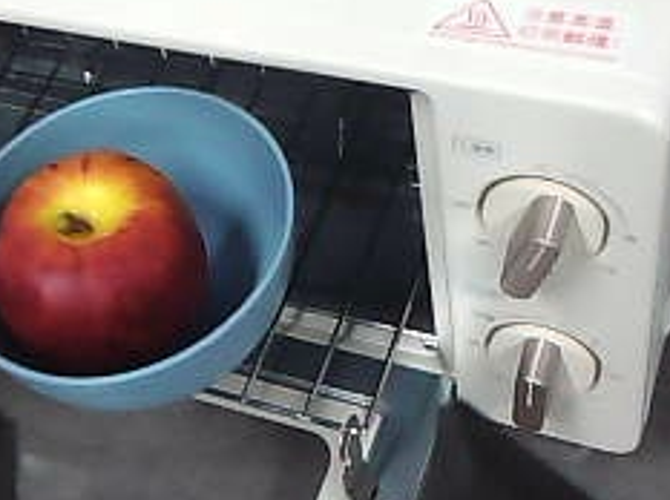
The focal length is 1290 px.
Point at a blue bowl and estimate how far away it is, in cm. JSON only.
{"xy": [231, 170], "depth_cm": 43.8}
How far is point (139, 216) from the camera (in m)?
0.40
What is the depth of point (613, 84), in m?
0.34
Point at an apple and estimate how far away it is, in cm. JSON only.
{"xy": [96, 268], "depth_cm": 39.1}
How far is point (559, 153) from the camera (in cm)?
35.0
